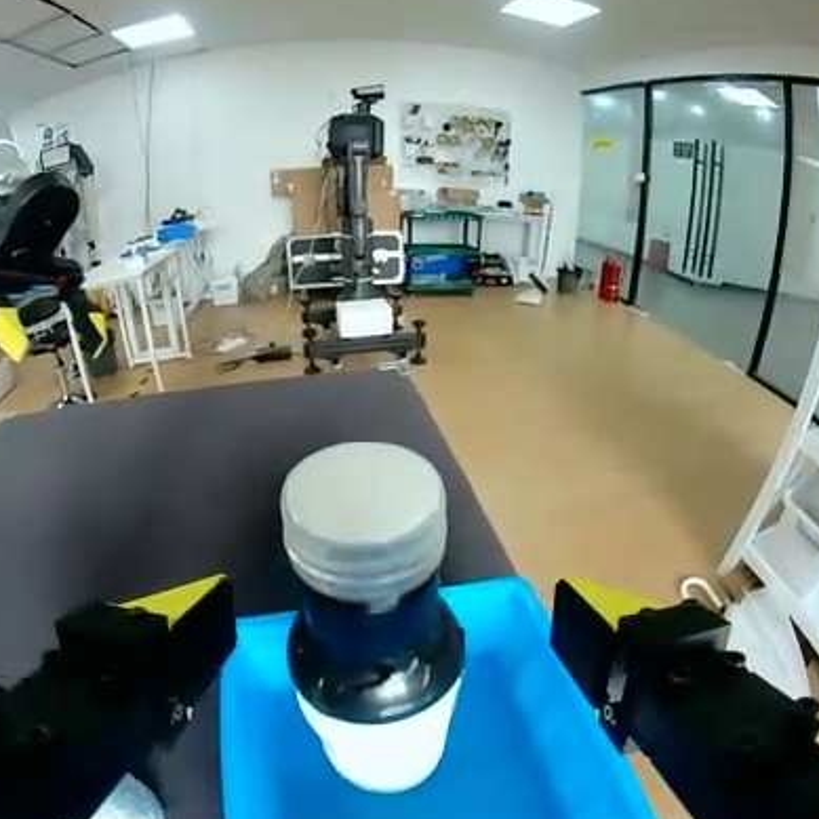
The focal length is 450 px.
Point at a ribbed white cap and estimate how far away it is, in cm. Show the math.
Pixel: (361, 504)
Edges: (283, 523), (445, 523)
Apparent size = 445 - 283 = 162 px
Physical size ~ 3.7 cm
Depth = focal length * physical size / apparent size = 450 * 3.7 / 162 = 10.3 cm
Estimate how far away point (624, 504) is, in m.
1.535
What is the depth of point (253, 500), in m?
0.396
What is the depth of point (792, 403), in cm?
221.9
